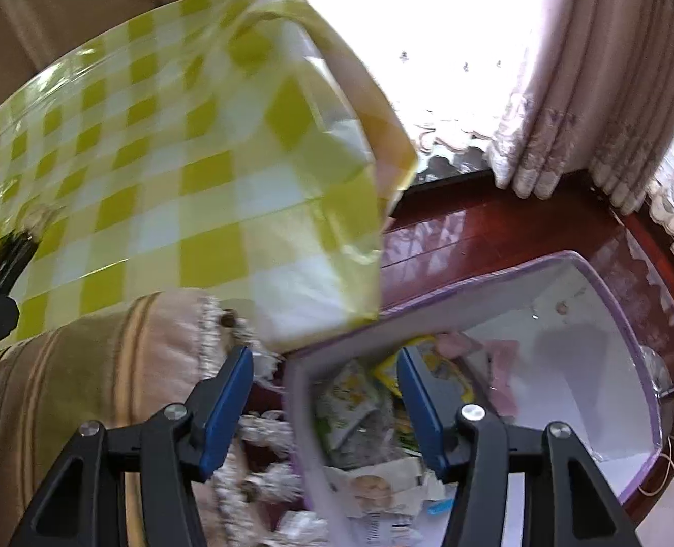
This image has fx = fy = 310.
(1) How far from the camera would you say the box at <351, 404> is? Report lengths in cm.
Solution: 25.6 cm.
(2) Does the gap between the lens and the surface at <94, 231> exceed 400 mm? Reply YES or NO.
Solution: NO.
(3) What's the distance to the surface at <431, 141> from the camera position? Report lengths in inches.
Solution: 39.7 in.
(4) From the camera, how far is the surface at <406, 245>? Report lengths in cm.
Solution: 108.3 cm.
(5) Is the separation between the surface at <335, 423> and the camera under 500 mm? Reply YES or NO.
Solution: YES.
